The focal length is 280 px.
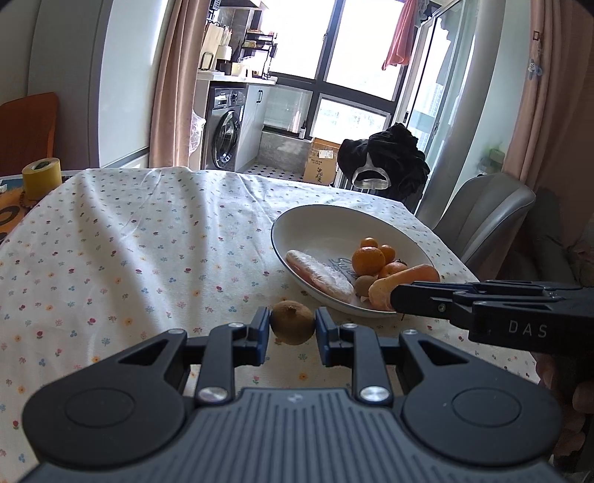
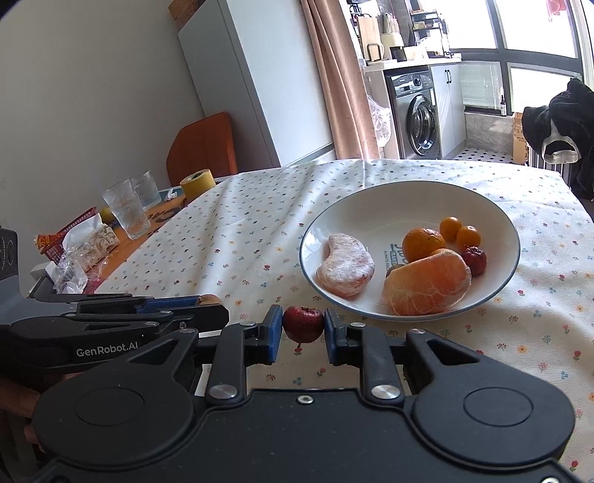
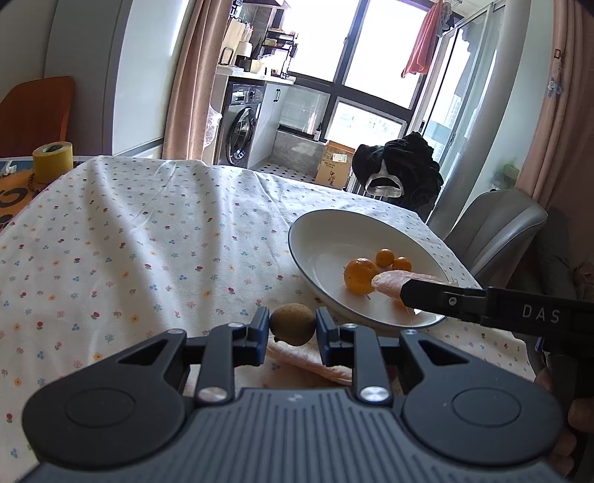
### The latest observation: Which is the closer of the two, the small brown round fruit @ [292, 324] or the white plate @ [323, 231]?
The small brown round fruit.

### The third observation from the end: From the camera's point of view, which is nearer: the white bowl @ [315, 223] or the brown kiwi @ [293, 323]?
The brown kiwi.

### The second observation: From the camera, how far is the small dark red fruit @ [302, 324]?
12.1 cm.

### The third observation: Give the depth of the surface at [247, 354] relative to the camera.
9.7 cm.

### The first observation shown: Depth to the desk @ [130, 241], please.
26.6 cm.

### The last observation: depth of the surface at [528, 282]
92.7 cm.

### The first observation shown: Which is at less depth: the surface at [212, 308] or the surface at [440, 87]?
The surface at [212, 308].

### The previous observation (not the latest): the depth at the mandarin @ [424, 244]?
21.2 cm.

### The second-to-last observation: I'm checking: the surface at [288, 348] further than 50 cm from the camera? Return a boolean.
False

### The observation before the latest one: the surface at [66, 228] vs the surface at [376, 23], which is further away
The surface at [376, 23].

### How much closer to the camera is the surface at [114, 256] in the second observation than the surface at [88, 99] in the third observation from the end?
13.8 cm.

